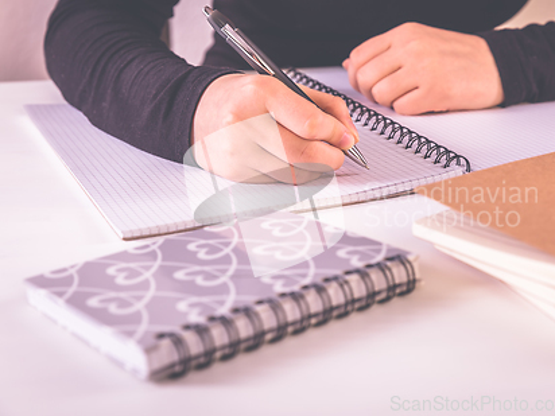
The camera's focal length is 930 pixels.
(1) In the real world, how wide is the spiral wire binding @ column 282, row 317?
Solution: roughly 1.5 centimetres
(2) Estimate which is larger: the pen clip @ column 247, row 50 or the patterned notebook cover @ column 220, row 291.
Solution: the patterned notebook cover
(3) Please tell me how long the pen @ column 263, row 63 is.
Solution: roughly 13.5 centimetres
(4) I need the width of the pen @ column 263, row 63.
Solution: roughly 1.0 centimetres
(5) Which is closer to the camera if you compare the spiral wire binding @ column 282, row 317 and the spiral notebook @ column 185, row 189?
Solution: the spiral wire binding
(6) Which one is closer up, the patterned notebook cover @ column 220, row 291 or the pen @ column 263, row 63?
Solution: the patterned notebook cover
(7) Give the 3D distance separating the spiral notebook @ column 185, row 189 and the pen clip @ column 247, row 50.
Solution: roughly 9.9 centimetres
